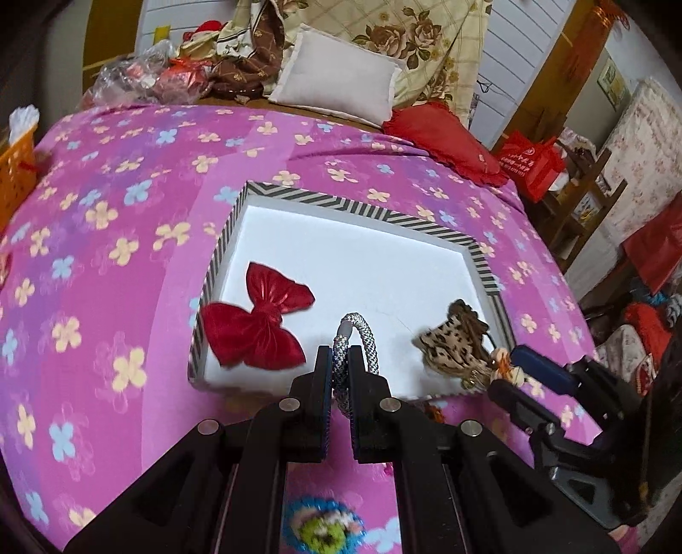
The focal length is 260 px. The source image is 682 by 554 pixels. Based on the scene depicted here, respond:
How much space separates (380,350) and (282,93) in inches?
31.07

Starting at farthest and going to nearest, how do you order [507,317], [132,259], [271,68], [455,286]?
[271,68] > [455,286] > [507,317] > [132,259]

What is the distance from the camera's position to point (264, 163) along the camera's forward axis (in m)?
0.35

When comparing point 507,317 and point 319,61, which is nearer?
point 507,317

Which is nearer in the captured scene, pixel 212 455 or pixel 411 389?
pixel 212 455

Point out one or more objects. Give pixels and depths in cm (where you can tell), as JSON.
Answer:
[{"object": "silver braided bangle", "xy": [362, 337]}, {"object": "red bow", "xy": [256, 318], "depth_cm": 19.4}, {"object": "leopard-print scrunchie", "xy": [452, 341], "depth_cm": 22.3}]

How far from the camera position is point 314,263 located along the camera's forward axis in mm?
273

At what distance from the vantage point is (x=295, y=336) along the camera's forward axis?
219 millimetres

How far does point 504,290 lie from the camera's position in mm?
368

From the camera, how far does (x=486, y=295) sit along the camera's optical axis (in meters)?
0.31

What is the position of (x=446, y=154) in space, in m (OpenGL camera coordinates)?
(0.292, 0.367, -0.620)

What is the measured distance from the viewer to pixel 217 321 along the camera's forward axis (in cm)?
17.0

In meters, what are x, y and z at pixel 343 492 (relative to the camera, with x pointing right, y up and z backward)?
(0.001, -0.157, -0.154)

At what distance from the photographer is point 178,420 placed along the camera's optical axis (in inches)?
5.84

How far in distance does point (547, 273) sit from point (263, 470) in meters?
0.68

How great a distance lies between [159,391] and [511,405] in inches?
9.49

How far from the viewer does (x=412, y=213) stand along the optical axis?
0.40 metres

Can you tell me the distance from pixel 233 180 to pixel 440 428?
0.35m
